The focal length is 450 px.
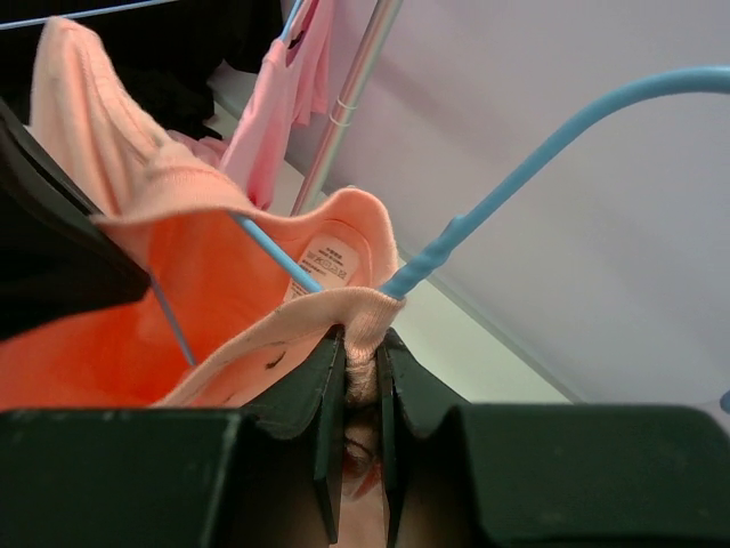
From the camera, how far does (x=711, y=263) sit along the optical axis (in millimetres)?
555

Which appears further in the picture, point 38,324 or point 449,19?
point 449,19

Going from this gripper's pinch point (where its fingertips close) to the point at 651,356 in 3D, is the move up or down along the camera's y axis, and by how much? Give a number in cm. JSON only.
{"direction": "down", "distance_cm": 10.7}

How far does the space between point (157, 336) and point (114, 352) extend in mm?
19

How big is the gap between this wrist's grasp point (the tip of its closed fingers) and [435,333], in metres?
0.577

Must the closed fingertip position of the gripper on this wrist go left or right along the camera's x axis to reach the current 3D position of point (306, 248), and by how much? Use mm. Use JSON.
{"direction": "left", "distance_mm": 24}

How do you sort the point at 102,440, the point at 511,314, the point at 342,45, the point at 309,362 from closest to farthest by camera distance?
the point at 102,440 < the point at 309,362 < the point at 342,45 < the point at 511,314

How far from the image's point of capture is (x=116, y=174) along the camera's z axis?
0.165 m

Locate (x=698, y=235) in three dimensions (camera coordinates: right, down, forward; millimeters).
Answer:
(414, -45, 544)

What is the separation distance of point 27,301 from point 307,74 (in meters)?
0.549

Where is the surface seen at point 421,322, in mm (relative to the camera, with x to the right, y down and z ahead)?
(95, 79, 710)

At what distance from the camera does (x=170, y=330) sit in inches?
8.11

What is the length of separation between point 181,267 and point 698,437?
7.62 inches

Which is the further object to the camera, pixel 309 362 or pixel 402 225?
pixel 402 225

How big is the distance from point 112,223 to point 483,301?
70.2 centimetres

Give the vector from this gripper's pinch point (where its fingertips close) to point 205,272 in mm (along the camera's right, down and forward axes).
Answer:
(-70, -21, 53)

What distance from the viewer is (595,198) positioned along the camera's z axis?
58.1 centimetres

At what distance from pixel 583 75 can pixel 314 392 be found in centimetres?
55.5

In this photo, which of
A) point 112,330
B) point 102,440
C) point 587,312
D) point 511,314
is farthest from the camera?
point 511,314

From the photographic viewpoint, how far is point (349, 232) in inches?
7.74

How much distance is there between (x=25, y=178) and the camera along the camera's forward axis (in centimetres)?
9.9

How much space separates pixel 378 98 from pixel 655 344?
21.48 inches

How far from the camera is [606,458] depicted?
31 mm

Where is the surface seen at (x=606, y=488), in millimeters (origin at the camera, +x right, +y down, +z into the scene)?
(17, 15, 30)

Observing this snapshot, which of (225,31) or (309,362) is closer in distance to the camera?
(309,362)

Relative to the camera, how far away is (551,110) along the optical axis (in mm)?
547

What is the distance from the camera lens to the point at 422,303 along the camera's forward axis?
28.80 inches
